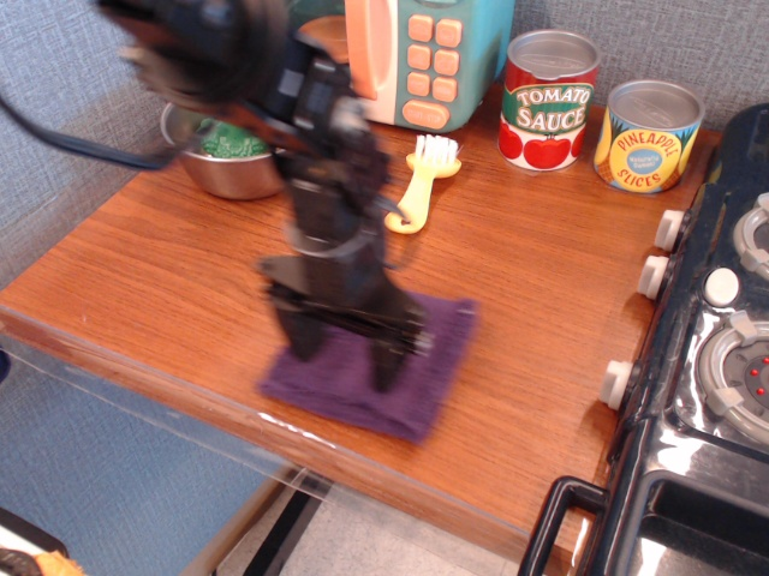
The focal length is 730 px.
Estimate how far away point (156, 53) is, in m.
0.23
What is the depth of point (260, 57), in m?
0.23
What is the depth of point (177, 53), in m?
0.23
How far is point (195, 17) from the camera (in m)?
0.21
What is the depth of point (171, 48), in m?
0.22
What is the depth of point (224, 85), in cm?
23.2
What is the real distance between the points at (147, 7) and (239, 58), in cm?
3.2
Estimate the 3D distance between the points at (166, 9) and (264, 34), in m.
0.04
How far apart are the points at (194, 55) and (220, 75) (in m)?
0.009
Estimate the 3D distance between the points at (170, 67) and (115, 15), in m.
0.03
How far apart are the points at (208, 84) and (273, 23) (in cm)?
2.8
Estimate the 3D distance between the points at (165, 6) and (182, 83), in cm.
3.8
